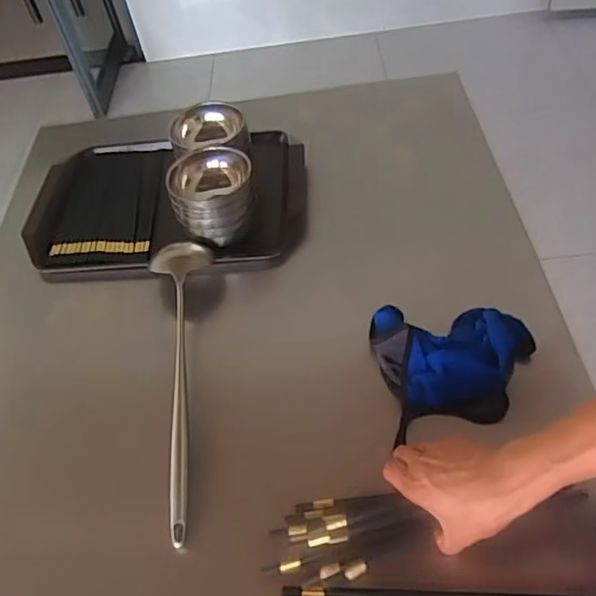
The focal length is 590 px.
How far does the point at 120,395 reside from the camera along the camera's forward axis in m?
1.010

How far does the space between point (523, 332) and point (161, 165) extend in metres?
0.660

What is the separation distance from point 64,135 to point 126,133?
11.8 cm

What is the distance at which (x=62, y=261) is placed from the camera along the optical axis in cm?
85.6

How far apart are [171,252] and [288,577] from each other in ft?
1.426

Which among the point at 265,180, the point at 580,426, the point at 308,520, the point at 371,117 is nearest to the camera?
the point at 580,426

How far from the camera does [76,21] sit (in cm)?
226.1

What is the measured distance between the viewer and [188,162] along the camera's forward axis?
0.819 m

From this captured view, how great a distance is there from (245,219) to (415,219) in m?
0.265

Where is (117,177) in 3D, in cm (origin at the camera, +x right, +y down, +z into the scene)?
(-31.3, -21.0, 102.3)

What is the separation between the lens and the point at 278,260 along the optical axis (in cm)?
84.2

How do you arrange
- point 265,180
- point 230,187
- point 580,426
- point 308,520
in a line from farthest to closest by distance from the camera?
1. point 265,180
2. point 230,187
3. point 308,520
4. point 580,426

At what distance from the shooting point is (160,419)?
42.04 inches

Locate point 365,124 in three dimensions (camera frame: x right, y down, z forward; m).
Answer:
(0.116, -0.296, 0.996)

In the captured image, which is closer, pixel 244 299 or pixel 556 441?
pixel 556 441

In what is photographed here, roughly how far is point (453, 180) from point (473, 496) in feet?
1.809

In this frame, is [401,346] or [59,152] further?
[59,152]

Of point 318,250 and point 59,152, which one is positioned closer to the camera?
point 318,250

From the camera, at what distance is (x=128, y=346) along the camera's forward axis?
935mm

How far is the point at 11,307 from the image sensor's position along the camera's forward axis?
2.804 feet

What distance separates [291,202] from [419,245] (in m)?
0.204

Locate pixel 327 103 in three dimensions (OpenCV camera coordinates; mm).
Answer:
(52, -338, 1020)

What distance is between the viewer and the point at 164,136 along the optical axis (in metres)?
1.012
